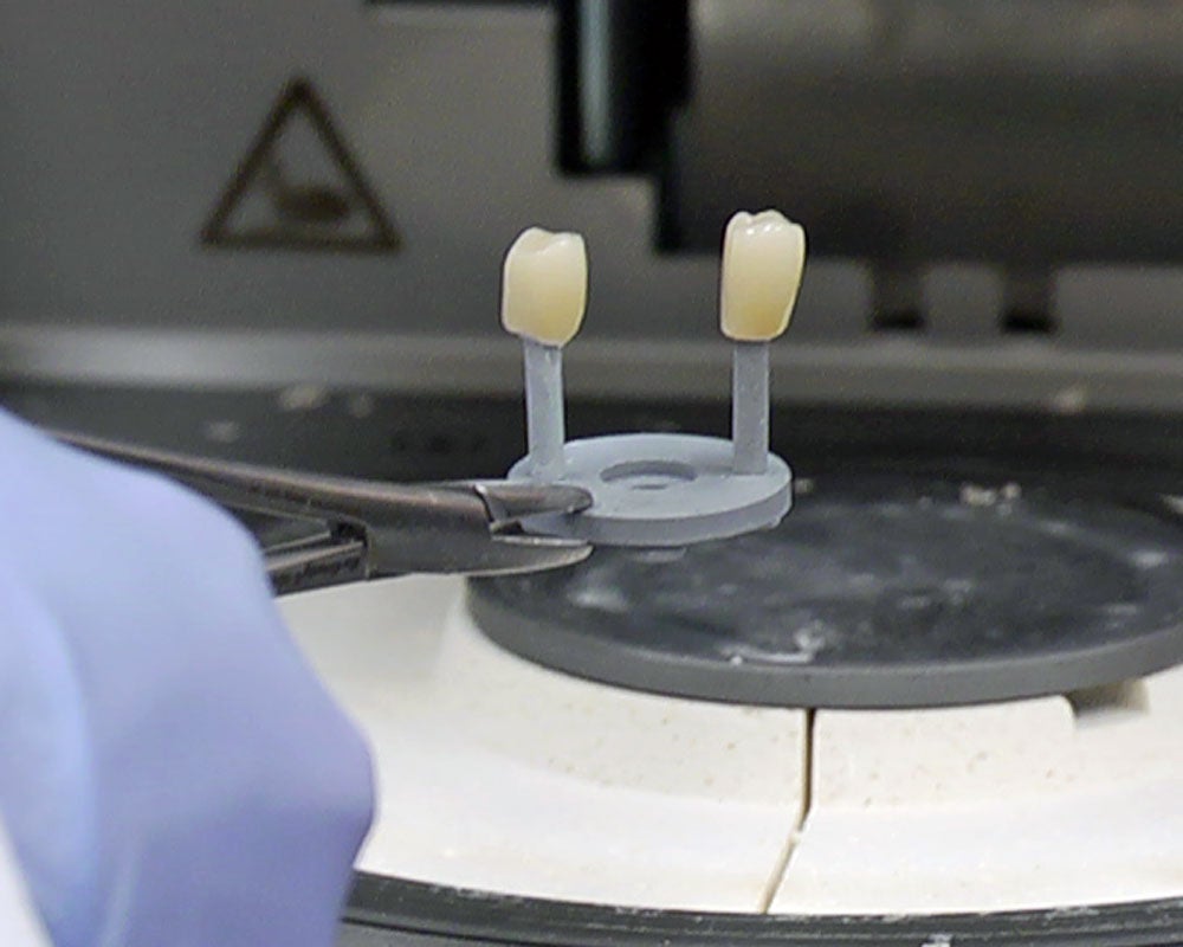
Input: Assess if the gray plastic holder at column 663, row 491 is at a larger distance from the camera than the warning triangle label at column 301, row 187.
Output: nope
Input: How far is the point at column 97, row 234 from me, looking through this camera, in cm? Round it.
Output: approx. 37 cm
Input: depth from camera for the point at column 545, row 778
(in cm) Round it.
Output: approx. 24 cm
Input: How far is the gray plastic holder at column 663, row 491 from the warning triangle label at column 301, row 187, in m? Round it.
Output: approx. 0.15 m
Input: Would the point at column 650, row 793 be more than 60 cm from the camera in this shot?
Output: nope
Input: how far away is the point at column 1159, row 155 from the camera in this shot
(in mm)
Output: approx. 333 mm
